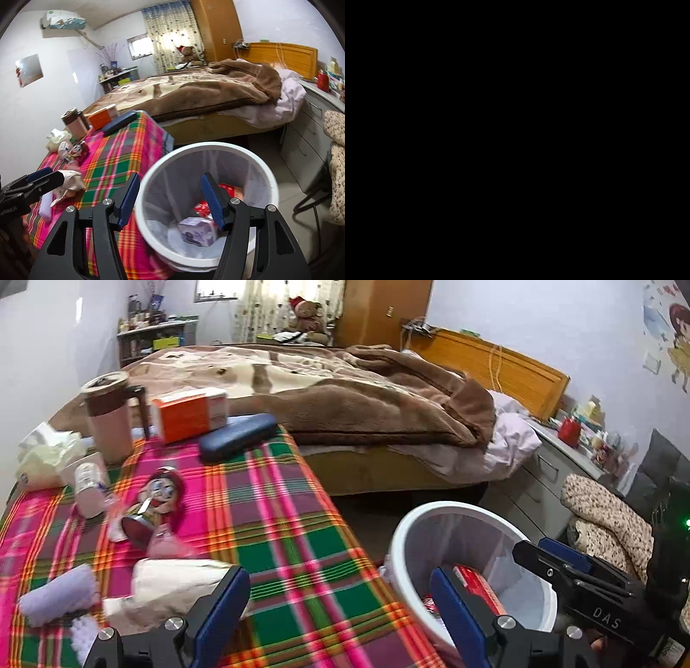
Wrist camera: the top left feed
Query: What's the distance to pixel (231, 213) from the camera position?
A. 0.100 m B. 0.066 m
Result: B.
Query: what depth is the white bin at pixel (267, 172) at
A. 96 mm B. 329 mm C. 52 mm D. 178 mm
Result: D.
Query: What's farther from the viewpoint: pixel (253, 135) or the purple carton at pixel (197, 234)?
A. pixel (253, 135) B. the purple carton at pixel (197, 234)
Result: A.
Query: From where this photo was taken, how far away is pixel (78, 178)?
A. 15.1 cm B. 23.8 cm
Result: B.
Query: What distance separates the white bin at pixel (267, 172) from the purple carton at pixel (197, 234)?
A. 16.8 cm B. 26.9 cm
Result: A.
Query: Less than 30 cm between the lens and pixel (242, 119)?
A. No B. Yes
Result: A.
